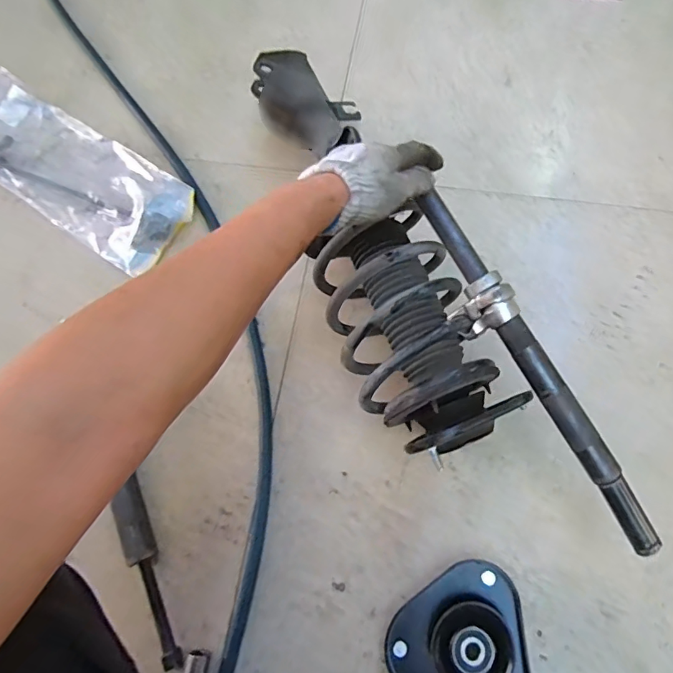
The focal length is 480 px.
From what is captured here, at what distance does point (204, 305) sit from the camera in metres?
0.33

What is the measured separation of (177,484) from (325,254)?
1.070 feet

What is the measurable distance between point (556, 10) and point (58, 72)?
85.5 centimetres

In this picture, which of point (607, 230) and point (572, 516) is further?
point (607, 230)

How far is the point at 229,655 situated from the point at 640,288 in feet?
2.18

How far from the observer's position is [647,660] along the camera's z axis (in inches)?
19.42

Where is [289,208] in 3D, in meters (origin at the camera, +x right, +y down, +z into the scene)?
(-0.032, -0.103, 0.383)

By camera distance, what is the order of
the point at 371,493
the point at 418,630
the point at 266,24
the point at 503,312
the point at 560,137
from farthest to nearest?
the point at 266,24, the point at 560,137, the point at 371,493, the point at 418,630, the point at 503,312

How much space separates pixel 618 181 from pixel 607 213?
2.28 inches

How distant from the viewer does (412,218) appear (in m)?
0.61

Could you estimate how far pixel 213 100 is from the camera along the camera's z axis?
2.599 ft

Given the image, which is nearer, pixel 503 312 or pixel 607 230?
pixel 503 312

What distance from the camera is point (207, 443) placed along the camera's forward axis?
0.64 metres

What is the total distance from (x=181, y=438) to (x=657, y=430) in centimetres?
59.5

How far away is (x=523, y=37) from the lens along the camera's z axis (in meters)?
0.75

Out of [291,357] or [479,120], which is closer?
[291,357]

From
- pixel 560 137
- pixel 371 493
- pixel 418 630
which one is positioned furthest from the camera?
pixel 560 137

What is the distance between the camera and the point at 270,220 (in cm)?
37.5

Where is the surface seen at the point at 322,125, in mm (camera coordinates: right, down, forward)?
(-13, -300, 669)

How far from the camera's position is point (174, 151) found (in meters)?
0.79

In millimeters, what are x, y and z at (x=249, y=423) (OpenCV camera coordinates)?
(-100, 105, 639)

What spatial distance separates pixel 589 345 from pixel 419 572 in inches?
13.80

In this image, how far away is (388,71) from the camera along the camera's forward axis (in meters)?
0.77
